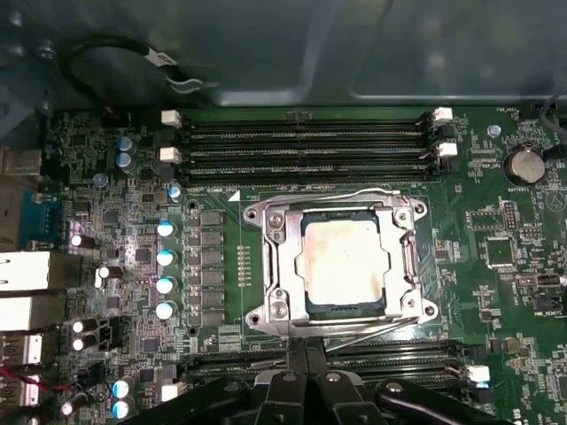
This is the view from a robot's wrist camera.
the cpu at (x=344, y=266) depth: 0.184 meters
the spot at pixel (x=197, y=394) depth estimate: 0.099 meters
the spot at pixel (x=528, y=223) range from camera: 0.203 meters
